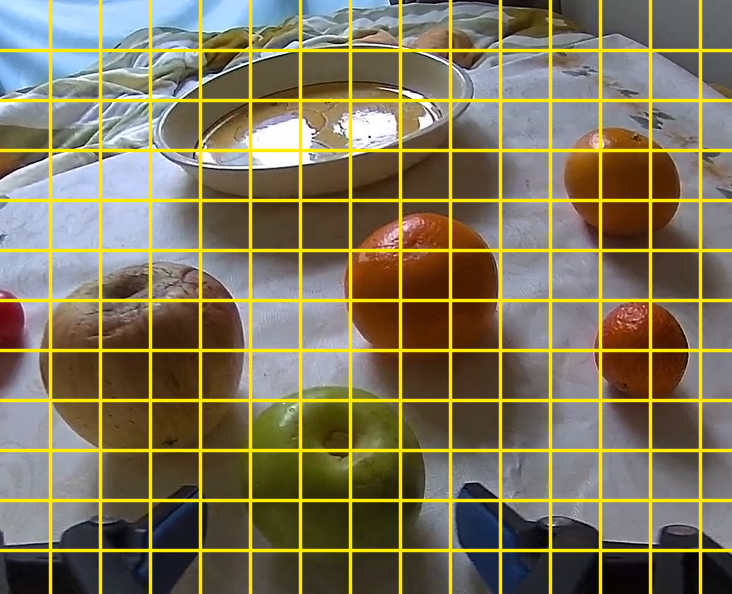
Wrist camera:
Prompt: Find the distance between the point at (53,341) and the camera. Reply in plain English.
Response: The point at (53,341) sits about 15.8 cm away.

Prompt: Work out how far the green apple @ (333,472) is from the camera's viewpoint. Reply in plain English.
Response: Its depth is about 12.8 cm.

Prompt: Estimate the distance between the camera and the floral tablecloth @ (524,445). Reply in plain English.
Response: Its depth is about 17.9 cm.

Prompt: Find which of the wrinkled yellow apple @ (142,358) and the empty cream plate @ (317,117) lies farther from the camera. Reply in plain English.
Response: The empty cream plate.

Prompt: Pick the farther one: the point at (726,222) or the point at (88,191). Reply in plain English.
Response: The point at (88,191) is further away.

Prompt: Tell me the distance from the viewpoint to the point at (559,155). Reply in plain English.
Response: I'd say 31.6 cm.

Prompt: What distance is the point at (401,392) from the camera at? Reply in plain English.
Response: It's roughly 20.0 cm from the lens.

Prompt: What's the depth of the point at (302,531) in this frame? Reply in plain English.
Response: Estimated at 12.6 cm.

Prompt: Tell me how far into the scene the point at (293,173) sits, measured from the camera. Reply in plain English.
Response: 26.6 cm from the camera.

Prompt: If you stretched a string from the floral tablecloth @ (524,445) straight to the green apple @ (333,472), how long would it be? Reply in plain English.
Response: roughly 7.9 cm

